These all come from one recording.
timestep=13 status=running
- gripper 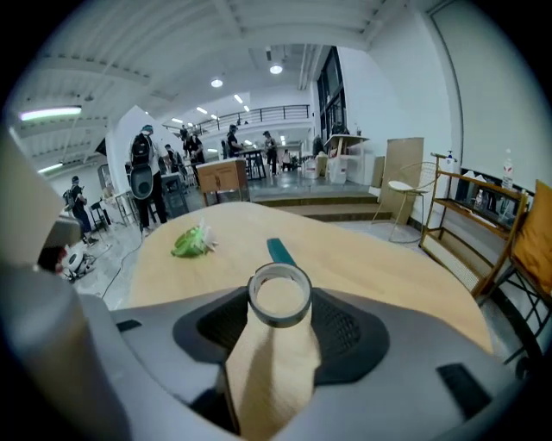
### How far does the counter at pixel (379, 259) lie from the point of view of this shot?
approx. 8.4 in

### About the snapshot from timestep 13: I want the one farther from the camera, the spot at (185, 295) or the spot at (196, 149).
the spot at (196, 149)

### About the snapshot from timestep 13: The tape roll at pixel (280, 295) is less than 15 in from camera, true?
yes

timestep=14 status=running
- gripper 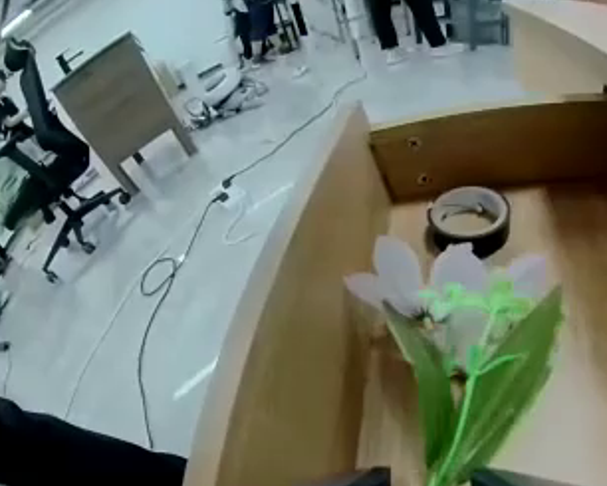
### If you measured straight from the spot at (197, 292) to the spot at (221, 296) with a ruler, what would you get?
approx. 4.0 in

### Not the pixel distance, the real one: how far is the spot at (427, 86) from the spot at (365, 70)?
approx. 27.2 in

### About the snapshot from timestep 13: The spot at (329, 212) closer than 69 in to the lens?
yes

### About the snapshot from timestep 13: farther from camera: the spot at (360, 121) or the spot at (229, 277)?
the spot at (360, 121)

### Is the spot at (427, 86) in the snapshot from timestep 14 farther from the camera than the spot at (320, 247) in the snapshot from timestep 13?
yes

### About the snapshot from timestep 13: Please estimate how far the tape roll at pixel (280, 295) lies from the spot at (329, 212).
approx. 53.9 in

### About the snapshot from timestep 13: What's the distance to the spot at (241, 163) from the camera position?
approx. 63.6 in

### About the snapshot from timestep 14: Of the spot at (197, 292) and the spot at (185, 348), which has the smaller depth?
the spot at (185, 348)

